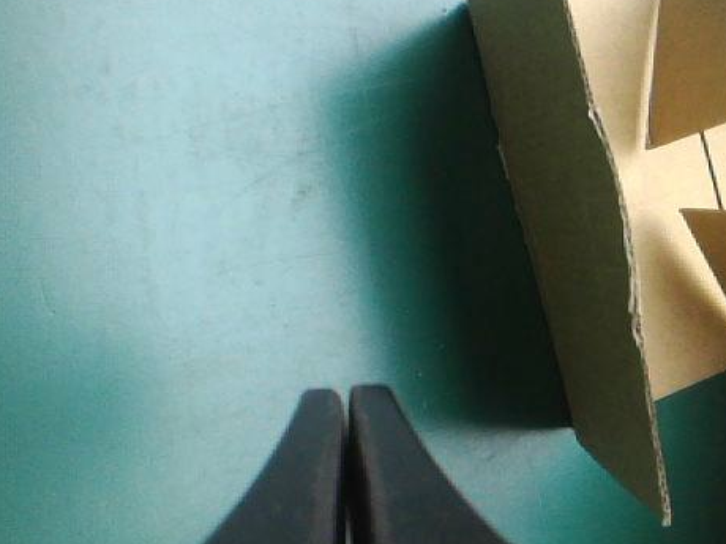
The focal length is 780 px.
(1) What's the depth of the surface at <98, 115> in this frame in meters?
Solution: 0.257 m
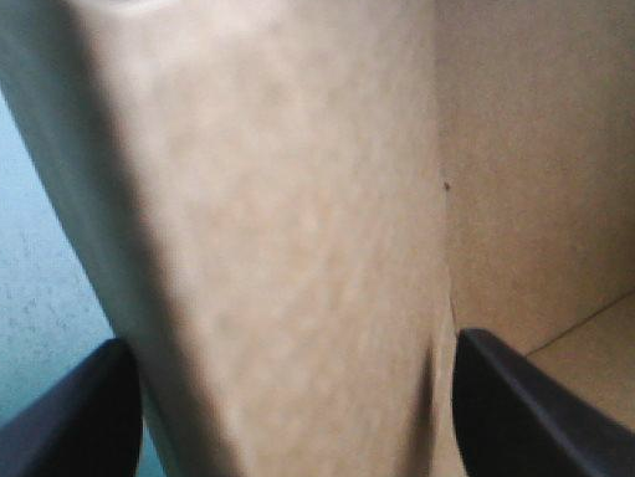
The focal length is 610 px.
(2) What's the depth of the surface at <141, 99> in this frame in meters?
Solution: 0.068 m
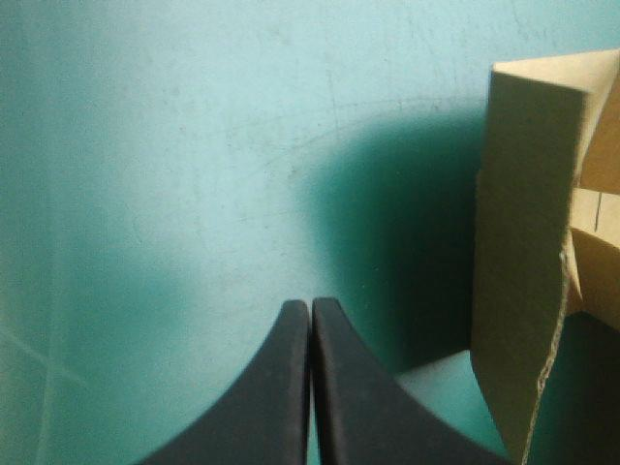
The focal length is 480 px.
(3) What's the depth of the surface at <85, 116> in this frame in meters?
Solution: 0.244 m
